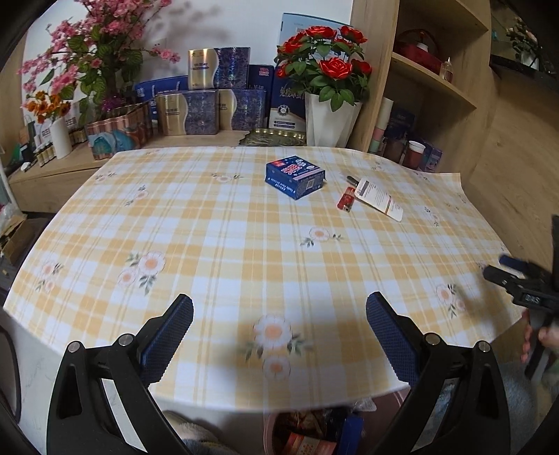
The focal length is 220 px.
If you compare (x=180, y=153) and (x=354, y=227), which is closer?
(x=354, y=227)

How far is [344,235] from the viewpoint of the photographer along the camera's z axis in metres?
0.324

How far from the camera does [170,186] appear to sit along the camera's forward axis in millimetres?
372

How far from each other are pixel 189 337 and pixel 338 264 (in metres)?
0.204

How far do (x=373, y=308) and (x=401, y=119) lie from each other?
3.177ft

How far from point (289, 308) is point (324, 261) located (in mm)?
86

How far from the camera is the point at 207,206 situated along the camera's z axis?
337 millimetres

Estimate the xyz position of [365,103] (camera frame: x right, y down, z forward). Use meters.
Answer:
(0.262, -0.387, 0.520)

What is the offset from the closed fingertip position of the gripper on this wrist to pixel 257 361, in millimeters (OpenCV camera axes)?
(-19, 87, 47)

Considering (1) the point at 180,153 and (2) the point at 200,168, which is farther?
(1) the point at 180,153

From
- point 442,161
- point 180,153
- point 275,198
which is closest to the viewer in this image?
point 275,198

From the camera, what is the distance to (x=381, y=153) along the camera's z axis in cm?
68.1

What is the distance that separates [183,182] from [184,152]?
167 mm

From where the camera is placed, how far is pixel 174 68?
2.121 ft

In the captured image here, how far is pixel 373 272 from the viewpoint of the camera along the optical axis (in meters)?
0.273

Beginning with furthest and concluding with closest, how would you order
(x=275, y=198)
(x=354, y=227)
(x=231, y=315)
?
(x=275, y=198)
(x=354, y=227)
(x=231, y=315)

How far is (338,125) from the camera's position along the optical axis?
55.1cm

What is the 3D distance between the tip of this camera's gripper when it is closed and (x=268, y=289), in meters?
0.114

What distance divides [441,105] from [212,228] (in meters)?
0.998

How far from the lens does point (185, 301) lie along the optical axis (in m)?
0.098

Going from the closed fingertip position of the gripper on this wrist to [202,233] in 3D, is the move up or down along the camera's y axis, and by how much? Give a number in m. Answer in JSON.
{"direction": "up", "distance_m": 0.033}

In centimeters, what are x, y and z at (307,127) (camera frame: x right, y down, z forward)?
(9.2, -33.0, 61.3)

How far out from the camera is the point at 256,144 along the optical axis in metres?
0.630

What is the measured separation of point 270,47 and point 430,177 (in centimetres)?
78.8

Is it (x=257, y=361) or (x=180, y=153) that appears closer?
(x=257, y=361)

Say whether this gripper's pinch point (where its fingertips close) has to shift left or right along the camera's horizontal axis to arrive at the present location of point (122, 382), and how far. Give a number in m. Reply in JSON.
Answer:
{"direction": "left", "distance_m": 0.048}

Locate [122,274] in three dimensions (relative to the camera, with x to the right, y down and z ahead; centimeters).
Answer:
(-20.0, 5.4, 22.0)
